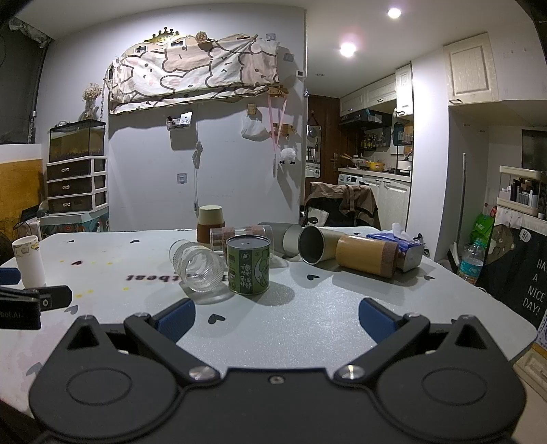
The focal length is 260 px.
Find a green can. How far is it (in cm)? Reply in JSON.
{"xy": [248, 264], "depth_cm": 39.9}
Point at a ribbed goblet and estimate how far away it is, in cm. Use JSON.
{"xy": [198, 268], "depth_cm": 39.8}
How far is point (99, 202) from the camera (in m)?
1.12
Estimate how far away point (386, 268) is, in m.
0.46
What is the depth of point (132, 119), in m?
1.13
